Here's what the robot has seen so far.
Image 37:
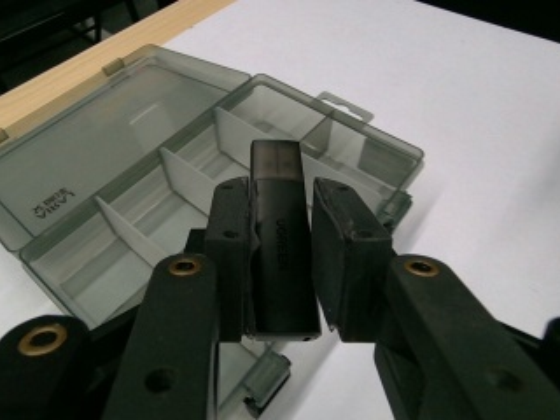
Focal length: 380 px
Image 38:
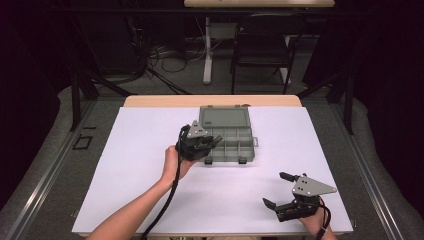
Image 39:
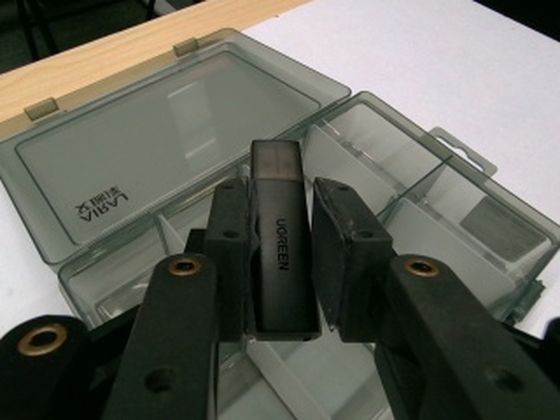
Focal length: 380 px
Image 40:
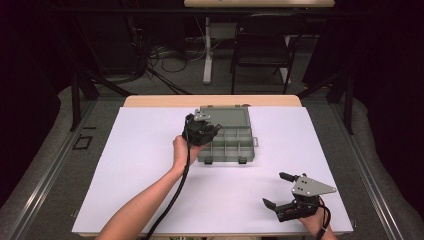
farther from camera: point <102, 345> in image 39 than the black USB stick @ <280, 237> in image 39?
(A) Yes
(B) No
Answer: (B) No
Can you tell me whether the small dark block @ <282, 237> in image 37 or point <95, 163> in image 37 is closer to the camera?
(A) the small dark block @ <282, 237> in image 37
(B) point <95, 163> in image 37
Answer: (A) the small dark block @ <282, 237> in image 37
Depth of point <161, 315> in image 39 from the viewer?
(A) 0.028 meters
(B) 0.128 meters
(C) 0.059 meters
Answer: (C) 0.059 meters
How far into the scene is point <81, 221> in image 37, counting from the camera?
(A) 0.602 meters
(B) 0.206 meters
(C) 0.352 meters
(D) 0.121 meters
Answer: (B) 0.206 meters
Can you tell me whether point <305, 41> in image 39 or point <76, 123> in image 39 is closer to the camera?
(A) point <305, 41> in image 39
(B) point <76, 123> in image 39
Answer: (B) point <76, 123> in image 39
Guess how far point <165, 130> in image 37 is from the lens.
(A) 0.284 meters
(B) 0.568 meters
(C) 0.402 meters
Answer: (A) 0.284 meters
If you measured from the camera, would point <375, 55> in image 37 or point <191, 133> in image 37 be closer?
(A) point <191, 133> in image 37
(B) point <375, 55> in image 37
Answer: (A) point <191, 133> in image 37
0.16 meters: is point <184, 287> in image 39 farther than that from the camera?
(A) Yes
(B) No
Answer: (B) No
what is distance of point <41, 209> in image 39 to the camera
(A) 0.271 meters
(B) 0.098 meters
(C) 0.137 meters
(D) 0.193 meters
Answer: (D) 0.193 meters
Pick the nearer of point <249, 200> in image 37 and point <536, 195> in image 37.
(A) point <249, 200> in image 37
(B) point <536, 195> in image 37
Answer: (A) point <249, 200> in image 37
